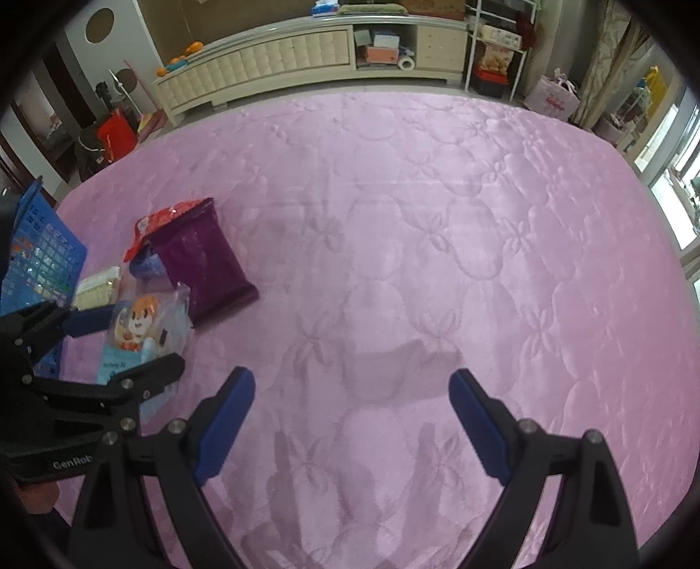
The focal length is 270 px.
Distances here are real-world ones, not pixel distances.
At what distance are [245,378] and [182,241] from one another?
0.107 metres

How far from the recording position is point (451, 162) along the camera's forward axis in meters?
0.200

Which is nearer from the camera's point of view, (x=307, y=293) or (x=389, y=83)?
(x=307, y=293)

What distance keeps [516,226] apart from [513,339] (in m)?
0.089

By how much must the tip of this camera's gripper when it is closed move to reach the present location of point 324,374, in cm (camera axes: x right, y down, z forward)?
(-1.6, 0.6, 1.3)

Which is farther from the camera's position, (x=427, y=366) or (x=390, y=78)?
(x=390, y=78)

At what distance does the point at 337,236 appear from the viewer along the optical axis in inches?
6.94

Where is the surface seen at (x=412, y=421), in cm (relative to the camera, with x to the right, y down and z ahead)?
(3.2, 6.6, 12.8)

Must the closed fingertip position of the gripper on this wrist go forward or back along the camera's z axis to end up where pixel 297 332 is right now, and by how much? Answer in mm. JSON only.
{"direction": "forward", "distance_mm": 23}

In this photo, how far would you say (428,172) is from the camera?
19.6 cm

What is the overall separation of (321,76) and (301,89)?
129 mm

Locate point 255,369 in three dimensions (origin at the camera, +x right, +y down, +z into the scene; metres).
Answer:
(-0.056, 0.042, 0.145)

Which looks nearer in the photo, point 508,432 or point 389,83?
point 508,432

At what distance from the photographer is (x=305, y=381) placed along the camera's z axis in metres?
0.141

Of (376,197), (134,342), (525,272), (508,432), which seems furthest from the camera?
(376,197)

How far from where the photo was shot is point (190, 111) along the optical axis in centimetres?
114.6

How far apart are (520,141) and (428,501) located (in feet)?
1.095

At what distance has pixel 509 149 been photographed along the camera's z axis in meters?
0.209

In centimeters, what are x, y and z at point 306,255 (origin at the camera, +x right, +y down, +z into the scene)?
(-3.0, -2.7, 17.2)

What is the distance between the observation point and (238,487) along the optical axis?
117mm

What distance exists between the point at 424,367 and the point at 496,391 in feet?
0.151

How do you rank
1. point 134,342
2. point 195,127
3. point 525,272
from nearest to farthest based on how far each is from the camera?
point 134,342
point 525,272
point 195,127

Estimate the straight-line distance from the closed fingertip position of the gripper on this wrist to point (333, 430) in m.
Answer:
0.036

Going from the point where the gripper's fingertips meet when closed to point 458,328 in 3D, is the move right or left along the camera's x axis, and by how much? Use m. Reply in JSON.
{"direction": "right", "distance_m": 0.061}

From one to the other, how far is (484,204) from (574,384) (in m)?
0.148

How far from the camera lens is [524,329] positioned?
0.141m

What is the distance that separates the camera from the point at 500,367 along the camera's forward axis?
135 mm
